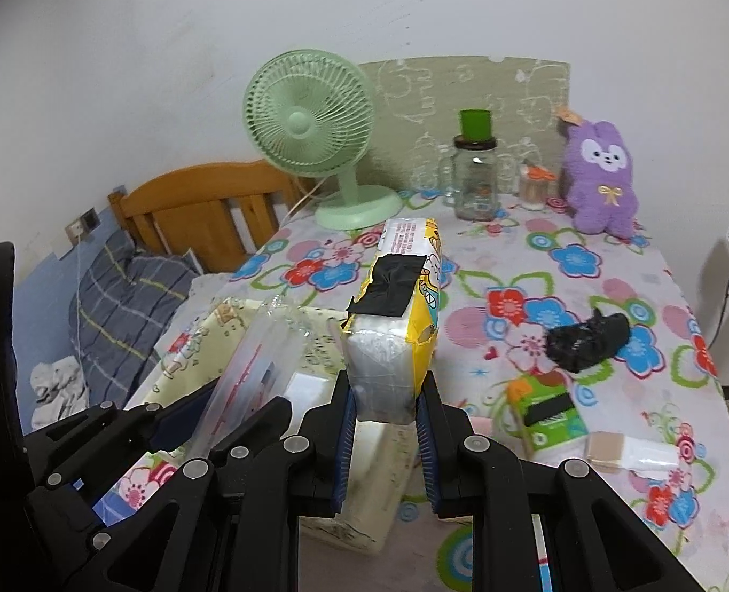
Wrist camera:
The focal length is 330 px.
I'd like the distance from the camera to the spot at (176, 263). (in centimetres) 94.9
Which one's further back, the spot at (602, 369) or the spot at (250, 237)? spot at (250, 237)
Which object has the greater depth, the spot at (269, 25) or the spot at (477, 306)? spot at (269, 25)
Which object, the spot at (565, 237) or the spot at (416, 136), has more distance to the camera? spot at (416, 136)
